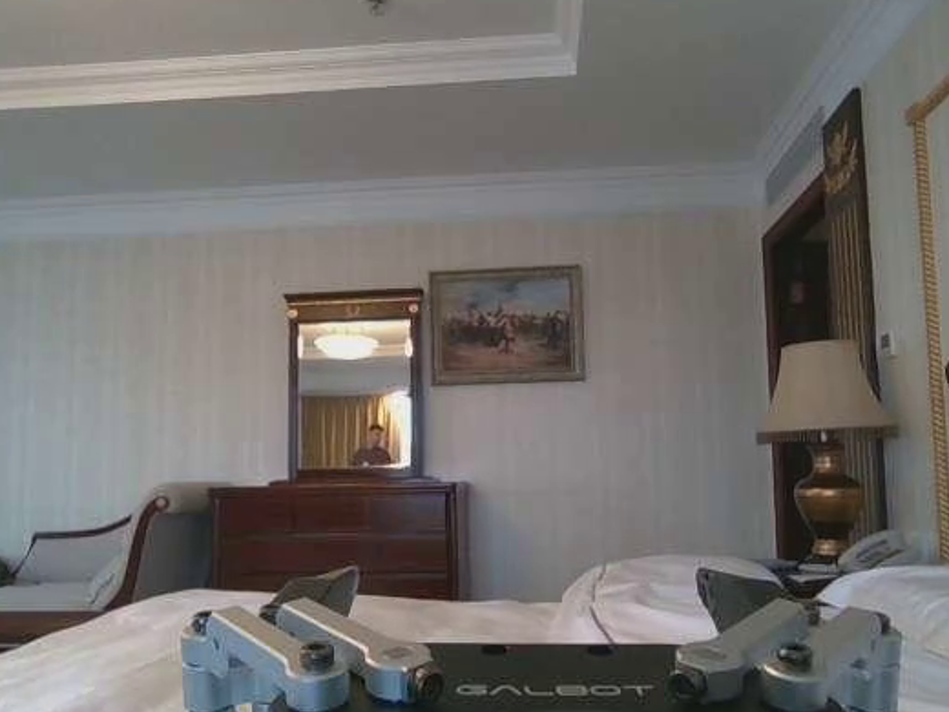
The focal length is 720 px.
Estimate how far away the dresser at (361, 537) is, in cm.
327.0
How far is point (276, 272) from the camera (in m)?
3.727
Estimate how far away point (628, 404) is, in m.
3.548
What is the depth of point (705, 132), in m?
3.246
